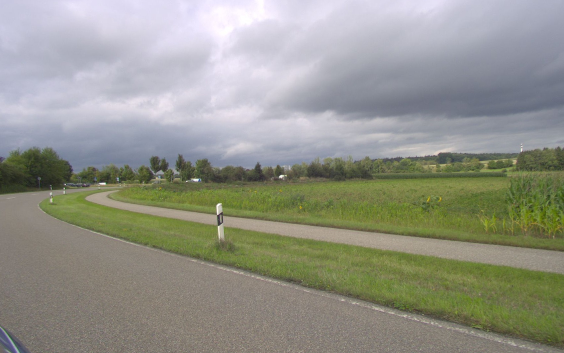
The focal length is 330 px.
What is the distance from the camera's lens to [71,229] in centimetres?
1298

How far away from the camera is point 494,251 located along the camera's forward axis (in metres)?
7.80

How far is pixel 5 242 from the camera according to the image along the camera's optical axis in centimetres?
975

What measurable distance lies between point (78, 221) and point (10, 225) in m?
2.67

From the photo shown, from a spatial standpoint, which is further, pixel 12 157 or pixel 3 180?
pixel 12 157

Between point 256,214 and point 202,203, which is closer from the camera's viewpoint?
point 256,214

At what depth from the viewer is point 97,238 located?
10299 millimetres

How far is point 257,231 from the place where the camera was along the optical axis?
11.8 metres

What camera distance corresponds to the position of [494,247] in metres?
8.34

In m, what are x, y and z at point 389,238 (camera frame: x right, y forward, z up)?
(3.25, 10.05, -1.81)

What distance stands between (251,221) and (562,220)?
35.7ft

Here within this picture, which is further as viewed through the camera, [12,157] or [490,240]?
[12,157]

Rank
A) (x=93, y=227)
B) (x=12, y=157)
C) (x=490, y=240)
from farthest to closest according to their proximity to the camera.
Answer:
(x=12, y=157), (x=93, y=227), (x=490, y=240)

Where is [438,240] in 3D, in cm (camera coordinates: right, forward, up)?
(438, 931, -173)

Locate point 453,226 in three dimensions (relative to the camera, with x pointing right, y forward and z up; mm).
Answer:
(5526, 10765, -1567)

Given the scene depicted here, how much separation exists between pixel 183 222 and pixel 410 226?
31.8 ft

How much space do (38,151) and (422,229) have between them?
275 feet

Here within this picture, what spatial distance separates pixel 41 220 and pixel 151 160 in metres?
65.2

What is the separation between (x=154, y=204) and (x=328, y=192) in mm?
26489

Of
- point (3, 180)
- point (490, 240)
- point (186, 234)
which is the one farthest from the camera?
point (3, 180)

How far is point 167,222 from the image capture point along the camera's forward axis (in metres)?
14.4

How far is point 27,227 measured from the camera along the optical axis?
13.9 meters

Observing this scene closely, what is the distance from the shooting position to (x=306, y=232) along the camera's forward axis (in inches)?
458
